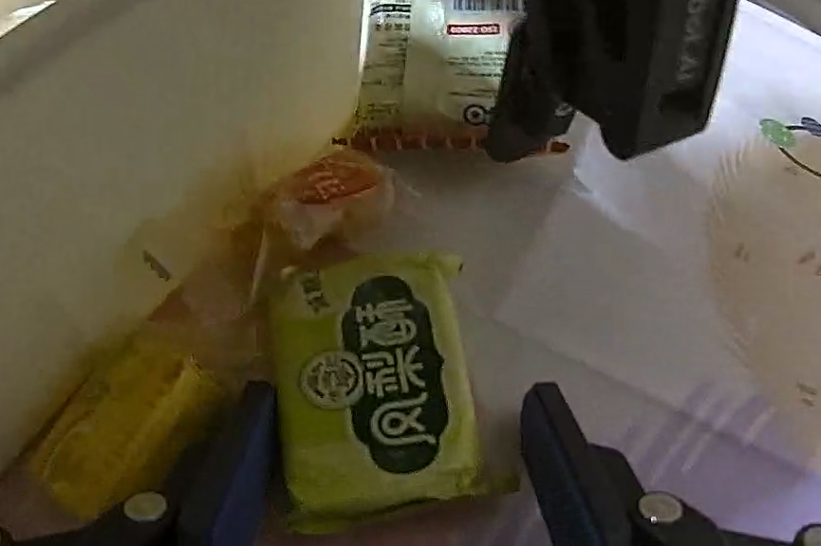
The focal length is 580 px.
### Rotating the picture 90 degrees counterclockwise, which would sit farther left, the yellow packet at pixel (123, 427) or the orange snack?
the orange snack

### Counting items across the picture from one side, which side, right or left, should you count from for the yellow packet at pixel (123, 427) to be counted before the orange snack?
left

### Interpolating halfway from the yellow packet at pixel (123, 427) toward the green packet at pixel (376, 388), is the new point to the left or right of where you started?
right

